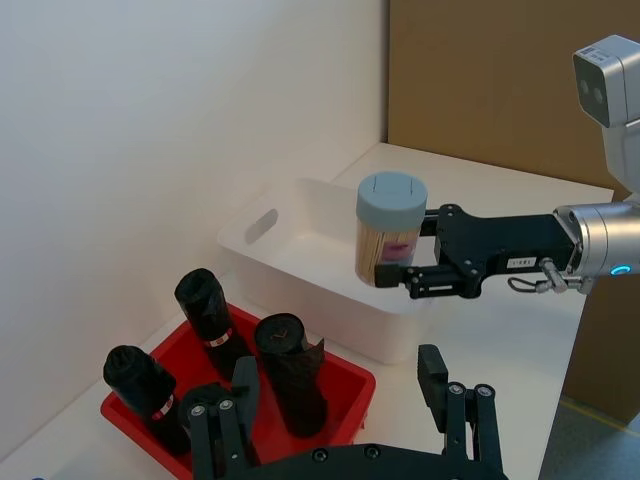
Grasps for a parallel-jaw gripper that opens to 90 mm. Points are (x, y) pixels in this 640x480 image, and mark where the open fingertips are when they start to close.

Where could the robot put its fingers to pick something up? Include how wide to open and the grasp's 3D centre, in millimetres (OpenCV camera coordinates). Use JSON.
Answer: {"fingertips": [[263, 383], [312, 331]], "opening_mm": 67, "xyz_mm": [-30, 111, 359]}

